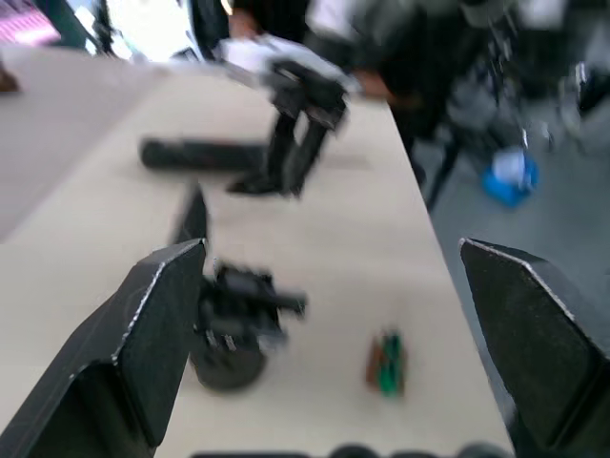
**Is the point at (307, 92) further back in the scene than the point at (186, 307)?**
Yep

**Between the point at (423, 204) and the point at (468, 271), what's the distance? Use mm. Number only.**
346

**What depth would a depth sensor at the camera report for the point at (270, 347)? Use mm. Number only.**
209

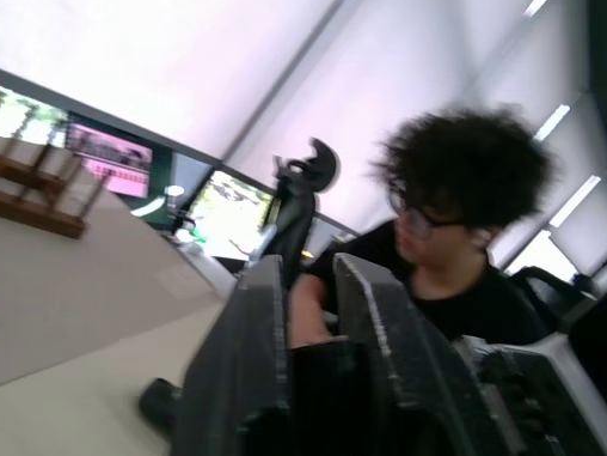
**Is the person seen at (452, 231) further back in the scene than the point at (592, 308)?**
Yep

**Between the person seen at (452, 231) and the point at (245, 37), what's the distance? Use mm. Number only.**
715

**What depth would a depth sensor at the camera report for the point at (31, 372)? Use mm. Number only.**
328

